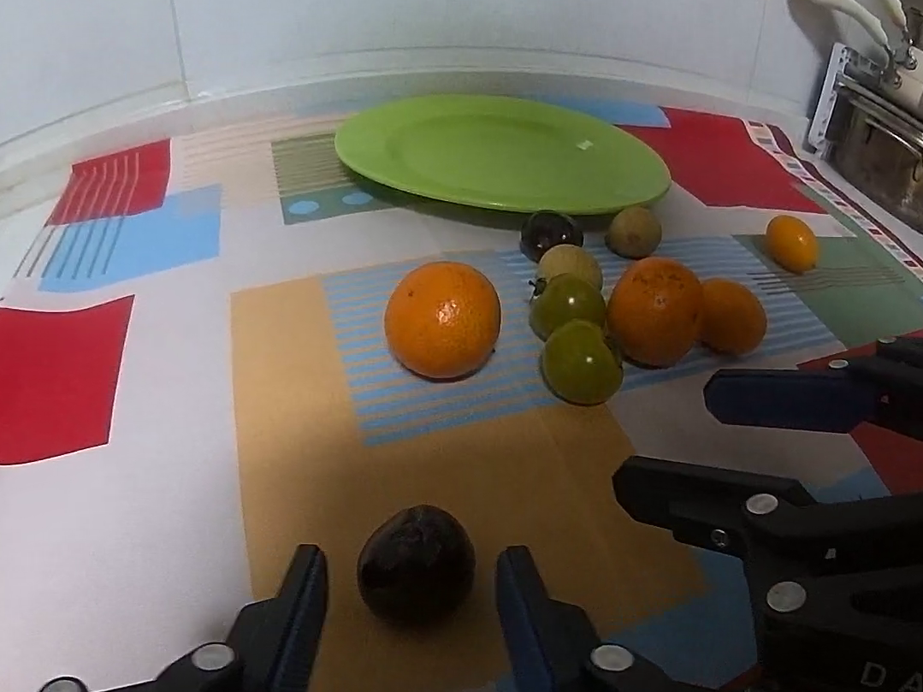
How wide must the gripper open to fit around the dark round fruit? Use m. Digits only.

0.030

